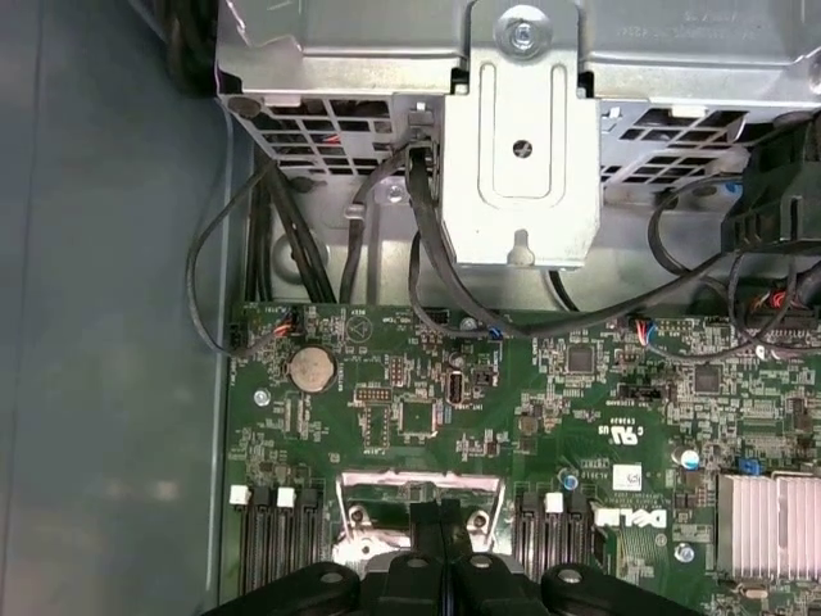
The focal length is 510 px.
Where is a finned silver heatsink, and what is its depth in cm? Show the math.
Position in the image: (770, 520)
Edge pixels: (768, 478), (768, 579)
Size in pixels = 579 − 478 = 101 px
Actual size ≈ 4.4 cm
Distance = focal length × actual size ÷ size in pixels = 510 × 4.4 ÷ 101 = 22.2 cm
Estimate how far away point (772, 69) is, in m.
0.16
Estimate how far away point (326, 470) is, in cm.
23.4
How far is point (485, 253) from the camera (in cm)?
15.5
